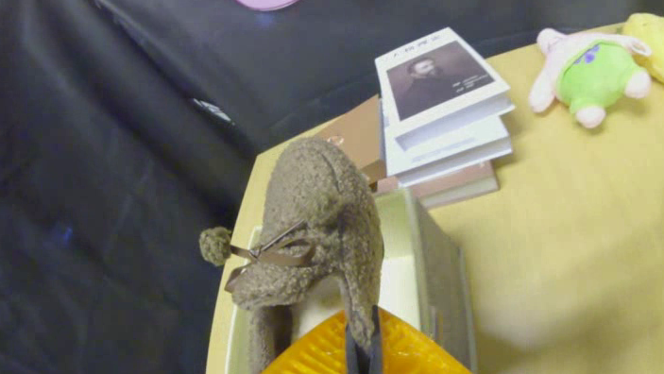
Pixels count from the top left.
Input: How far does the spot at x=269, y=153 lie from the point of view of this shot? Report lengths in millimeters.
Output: 828 millimeters
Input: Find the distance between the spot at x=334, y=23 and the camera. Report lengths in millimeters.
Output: 699 millimeters
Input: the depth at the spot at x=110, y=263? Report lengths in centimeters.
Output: 55.4 centimeters
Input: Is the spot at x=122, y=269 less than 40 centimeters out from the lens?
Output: no
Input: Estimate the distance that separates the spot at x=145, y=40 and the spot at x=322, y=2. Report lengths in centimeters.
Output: 54.9 centimeters
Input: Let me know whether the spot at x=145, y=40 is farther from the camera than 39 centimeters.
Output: yes
